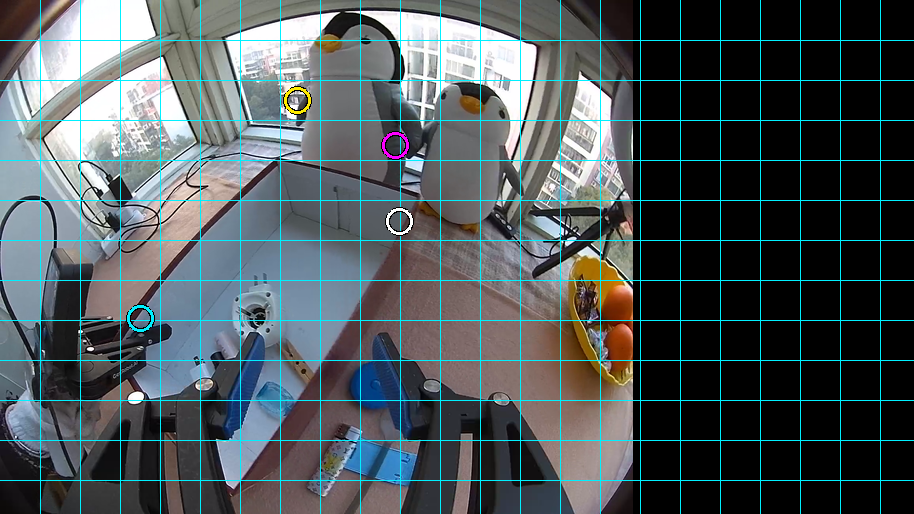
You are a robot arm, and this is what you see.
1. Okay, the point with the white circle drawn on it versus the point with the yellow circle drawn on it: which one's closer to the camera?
The point with the white circle drawn on it is closer.
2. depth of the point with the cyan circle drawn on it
The depth is 204 mm.
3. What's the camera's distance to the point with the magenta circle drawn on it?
310 mm, roughly.
